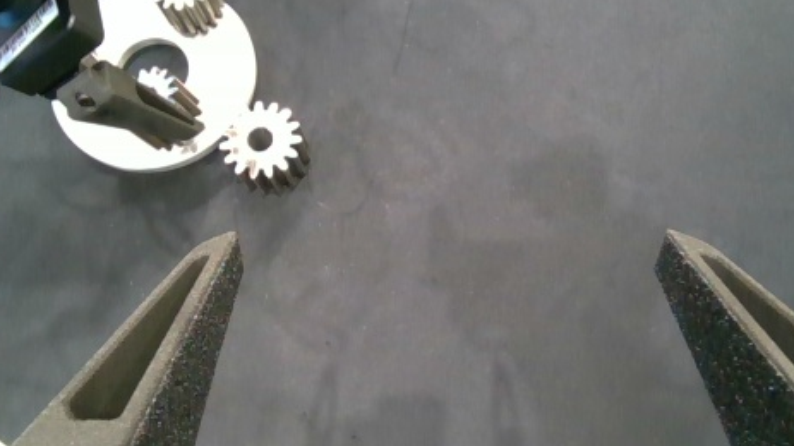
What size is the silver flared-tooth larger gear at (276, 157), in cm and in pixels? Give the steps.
Physical size: about 5.3 cm
Endpoints: (241, 116), (297, 181)
Size in pixels = sqrt((297 - 241)^2 + (181 - 116)^2) = 86 px
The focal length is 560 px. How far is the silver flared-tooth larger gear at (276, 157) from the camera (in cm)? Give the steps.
Distance = focal length * physical size / size in pixels = 560 * 5.3 / 86 = 34.5 cm
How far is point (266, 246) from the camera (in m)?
0.358
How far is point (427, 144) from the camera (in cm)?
36.9
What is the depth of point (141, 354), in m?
0.092
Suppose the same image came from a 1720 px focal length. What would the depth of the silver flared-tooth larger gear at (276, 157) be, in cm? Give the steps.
Distance = focal length * physical size / size in pixels = 1720 * 5.3 / 86 = 106.0 cm
